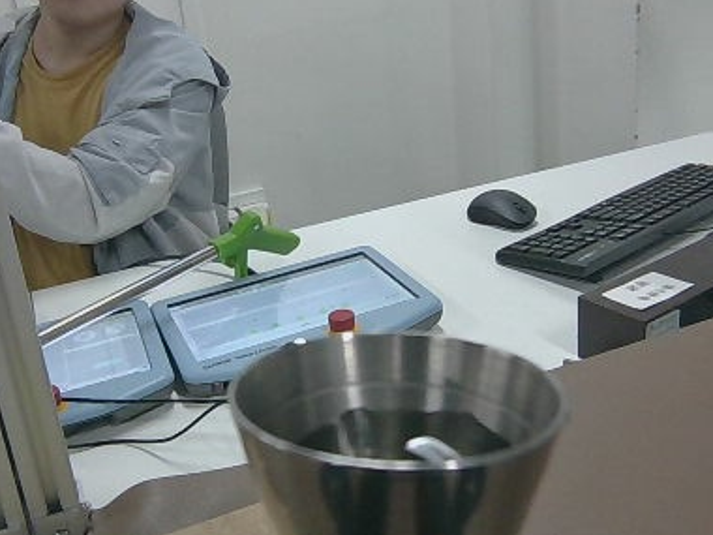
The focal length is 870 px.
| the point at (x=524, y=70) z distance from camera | 2.48 m. |
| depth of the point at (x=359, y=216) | 1.34 m. |
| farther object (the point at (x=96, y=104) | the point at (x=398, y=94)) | The point at (x=398, y=94). |
